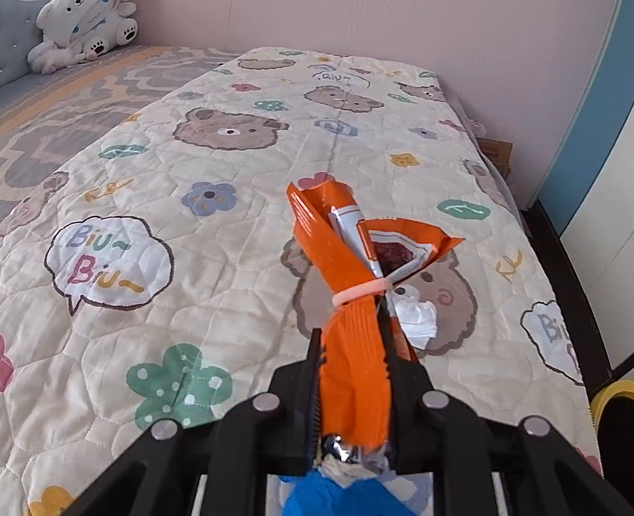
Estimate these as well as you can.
The camera is separated from the orange snack wrapper at x=344, y=283 by 11.8 centimetres.
Out of the bed at x=129, y=212 and the spot at pixel x=259, y=377, the one further from the camera is the bed at x=129, y=212.
Measured from the camera, the spot at pixel x=221, y=45 is 142.8 centimetres away.
Of the white crumpled tissue at x=416, y=318 and the spot at pixel x=343, y=443, nearest the camera position is the spot at pixel x=343, y=443.
Between the spot at pixel x=627, y=249 and the spot at pixel x=146, y=386, the object deeper in the scene is the spot at pixel x=627, y=249.
The estimated depth of the spot at pixel x=88, y=285 from the camera is 30.1 centimetres.
